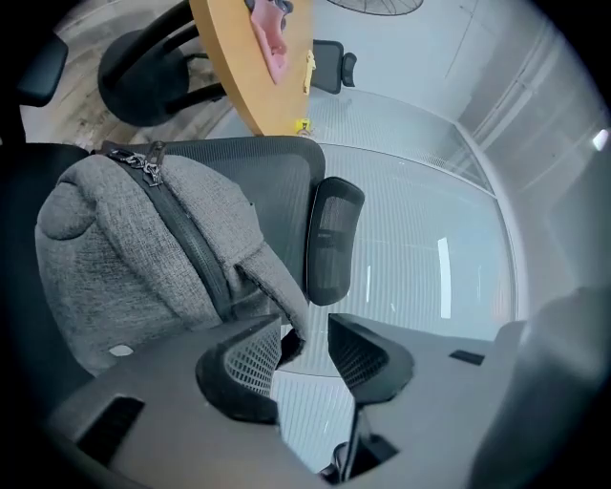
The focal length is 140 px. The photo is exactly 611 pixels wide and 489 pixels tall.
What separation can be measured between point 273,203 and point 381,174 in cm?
62.6

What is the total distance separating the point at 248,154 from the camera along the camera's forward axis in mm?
257

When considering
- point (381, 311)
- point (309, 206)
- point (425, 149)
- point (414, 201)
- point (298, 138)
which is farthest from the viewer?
point (425, 149)

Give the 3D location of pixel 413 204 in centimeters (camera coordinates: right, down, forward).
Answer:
(53.3, -19.1, 60.3)

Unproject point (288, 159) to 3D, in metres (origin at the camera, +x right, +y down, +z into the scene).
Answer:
(-0.040, -0.199, 0.309)

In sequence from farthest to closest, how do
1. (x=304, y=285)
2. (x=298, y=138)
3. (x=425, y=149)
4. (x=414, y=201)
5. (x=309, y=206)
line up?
(x=425, y=149) > (x=414, y=201) > (x=304, y=285) > (x=309, y=206) > (x=298, y=138)

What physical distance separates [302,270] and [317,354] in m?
0.334

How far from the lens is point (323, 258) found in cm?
41.1

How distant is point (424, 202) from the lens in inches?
23.83

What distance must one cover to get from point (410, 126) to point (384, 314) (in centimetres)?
134.4

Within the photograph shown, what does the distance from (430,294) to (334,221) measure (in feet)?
1.793

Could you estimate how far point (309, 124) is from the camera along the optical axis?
50.3 cm

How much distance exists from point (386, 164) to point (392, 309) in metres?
0.717

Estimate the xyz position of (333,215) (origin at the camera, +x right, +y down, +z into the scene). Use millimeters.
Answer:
(75, -76, 381)

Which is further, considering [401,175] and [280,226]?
[401,175]

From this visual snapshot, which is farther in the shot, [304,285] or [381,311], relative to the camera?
[381,311]

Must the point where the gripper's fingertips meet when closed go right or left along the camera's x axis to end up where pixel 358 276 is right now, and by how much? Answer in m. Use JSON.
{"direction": "right", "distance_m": 0.193}

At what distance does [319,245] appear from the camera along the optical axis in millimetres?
400

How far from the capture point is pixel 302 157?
1.056 feet

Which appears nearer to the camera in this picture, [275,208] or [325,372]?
[275,208]

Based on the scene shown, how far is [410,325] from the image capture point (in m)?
0.460

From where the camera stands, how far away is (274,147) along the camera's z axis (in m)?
0.278

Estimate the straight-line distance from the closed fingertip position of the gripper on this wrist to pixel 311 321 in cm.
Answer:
43.9

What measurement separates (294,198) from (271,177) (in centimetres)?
7.3

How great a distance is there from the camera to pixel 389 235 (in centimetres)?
56.6

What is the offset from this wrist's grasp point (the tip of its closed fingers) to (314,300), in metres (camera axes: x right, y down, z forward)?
(0.018, 0.116, 0.301)

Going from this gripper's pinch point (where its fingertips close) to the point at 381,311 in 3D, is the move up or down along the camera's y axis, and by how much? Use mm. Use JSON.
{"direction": "down", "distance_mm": 209}
